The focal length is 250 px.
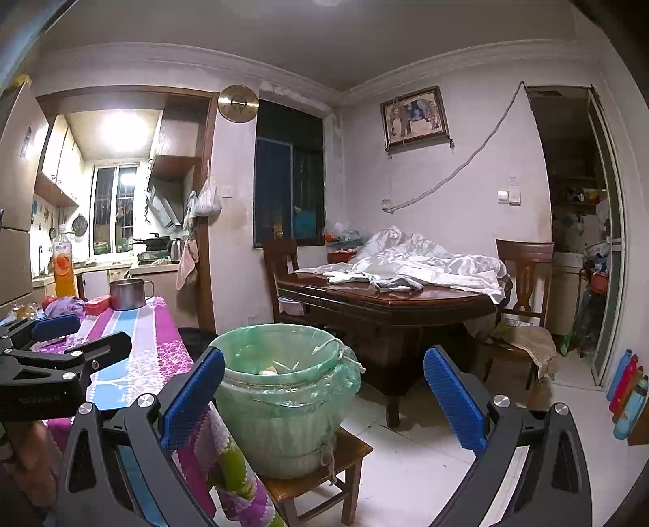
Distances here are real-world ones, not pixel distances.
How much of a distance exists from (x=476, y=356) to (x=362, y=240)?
1.336 meters

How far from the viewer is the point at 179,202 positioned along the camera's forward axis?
2.160 m

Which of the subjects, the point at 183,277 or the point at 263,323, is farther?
the point at 263,323

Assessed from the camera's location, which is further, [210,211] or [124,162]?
[124,162]

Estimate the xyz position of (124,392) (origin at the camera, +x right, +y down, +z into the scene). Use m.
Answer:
(-0.257, 0.150, 0.219)

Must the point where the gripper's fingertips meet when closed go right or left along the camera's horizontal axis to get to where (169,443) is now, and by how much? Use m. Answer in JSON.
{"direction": "left", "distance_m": 0.049}

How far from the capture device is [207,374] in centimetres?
9.2

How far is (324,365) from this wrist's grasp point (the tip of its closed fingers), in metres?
0.248

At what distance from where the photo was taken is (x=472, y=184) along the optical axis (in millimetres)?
1458

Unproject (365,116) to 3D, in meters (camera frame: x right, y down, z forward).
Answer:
(0.414, -1.579, 2.070)

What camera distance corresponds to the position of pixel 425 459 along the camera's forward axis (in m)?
0.799

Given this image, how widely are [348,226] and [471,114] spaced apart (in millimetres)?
1492

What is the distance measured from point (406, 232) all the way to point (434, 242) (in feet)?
0.867

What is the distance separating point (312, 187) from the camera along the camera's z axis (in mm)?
2298

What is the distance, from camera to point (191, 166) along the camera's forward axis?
6.049 feet

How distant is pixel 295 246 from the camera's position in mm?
2037

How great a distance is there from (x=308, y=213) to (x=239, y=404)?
2.120m

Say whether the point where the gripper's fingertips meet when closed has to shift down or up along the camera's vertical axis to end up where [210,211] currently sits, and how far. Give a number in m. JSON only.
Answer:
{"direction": "up", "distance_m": 0.478}

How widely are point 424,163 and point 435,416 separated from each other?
1777mm

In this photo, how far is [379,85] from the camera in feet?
5.938

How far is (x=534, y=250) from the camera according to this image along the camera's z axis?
106.5 centimetres

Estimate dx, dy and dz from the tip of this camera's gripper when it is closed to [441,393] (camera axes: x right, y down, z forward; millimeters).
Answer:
(50, 13, -39)

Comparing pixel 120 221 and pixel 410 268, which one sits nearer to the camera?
pixel 410 268

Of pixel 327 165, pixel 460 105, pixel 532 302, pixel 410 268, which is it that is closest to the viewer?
pixel 410 268

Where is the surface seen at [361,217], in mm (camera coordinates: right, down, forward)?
(354, -559, 2296)

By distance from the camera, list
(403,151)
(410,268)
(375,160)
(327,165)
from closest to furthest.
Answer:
(410,268) → (403,151) → (375,160) → (327,165)

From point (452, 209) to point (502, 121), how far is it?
0.822 metres
